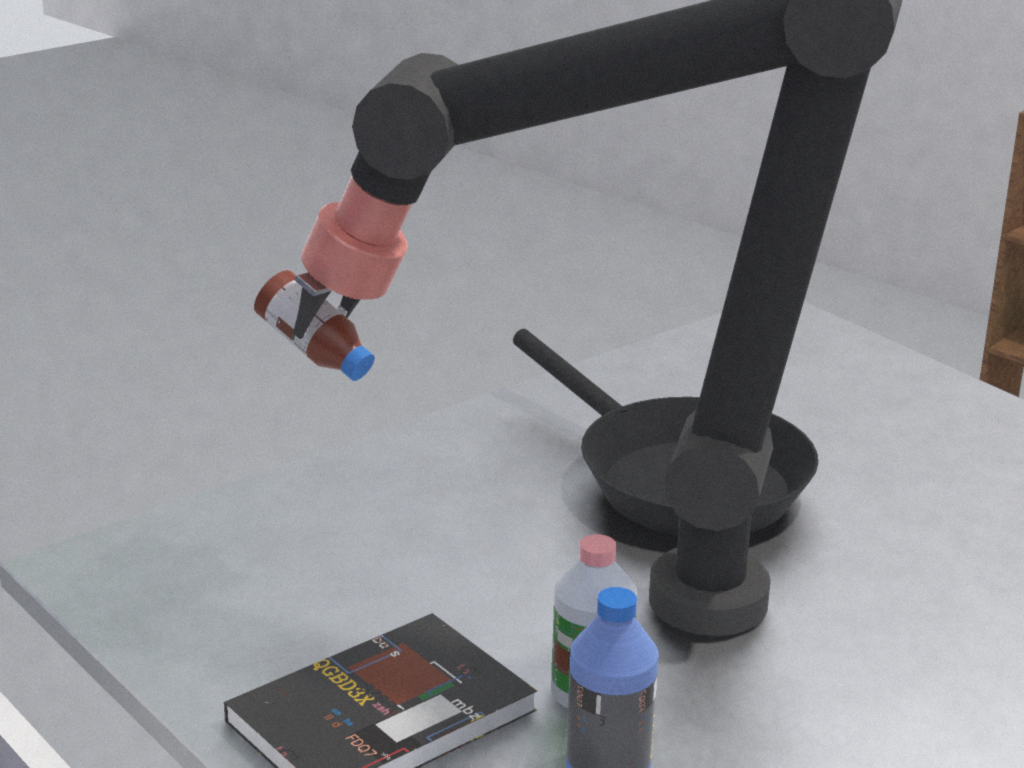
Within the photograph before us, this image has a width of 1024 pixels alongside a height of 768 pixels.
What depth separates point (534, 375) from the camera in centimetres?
398.3

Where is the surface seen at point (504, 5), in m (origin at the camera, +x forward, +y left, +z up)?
(4.987, 0.020, 1.021)

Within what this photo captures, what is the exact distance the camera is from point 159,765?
2782 mm

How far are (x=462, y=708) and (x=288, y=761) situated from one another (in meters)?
0.152

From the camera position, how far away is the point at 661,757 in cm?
150.3

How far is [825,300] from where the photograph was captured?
436.9 centimetres

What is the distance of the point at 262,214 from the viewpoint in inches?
188.51

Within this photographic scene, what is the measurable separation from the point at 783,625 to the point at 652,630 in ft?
0.394

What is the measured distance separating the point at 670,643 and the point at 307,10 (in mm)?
4163

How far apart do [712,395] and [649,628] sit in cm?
23.2

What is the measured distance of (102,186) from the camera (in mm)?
4946

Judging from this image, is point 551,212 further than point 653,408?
Yes

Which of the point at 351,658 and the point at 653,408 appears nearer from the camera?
the point at 351,658

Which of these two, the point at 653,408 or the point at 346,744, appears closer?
the point at 346,744

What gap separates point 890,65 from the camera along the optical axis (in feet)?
13.972

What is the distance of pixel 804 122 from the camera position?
1452mm

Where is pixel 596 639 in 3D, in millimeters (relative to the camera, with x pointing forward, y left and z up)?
(1415, -65, -195)

